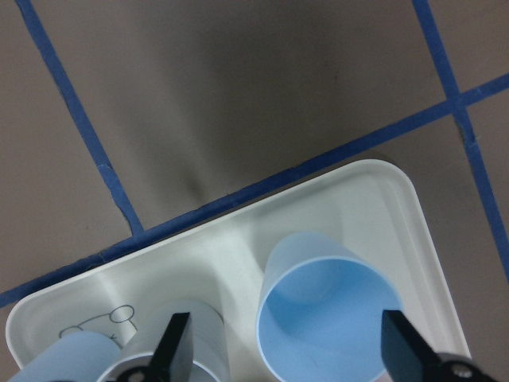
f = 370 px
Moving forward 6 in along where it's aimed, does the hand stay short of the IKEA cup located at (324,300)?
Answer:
no
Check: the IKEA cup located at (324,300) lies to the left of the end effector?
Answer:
no
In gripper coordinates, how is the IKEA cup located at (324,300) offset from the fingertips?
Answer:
right by 1.4 in, down by 1.3 in and forward by 4.0 in
